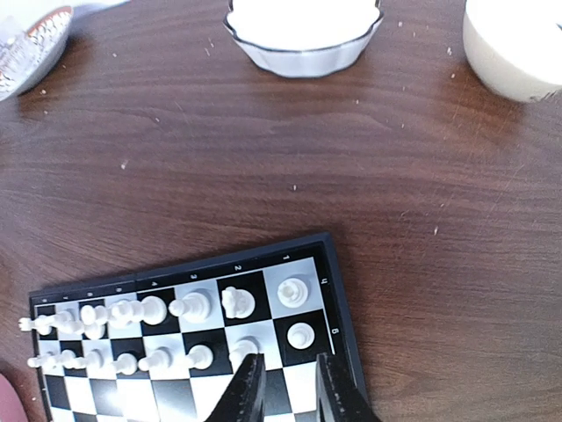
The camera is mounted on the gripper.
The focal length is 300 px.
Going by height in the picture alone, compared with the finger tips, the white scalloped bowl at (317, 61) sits higher.
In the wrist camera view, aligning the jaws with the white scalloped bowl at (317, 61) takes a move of 2.3 cm to the right and 10.7 cm up.
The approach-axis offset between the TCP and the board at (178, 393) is 3.9 cm.
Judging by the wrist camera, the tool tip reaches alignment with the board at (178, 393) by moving down.
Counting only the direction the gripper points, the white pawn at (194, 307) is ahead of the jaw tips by 6.8 cm.
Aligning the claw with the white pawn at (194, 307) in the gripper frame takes 5.7 cm to the left and 3.6 cm down.
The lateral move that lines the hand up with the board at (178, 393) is 7.4 cm to the left.
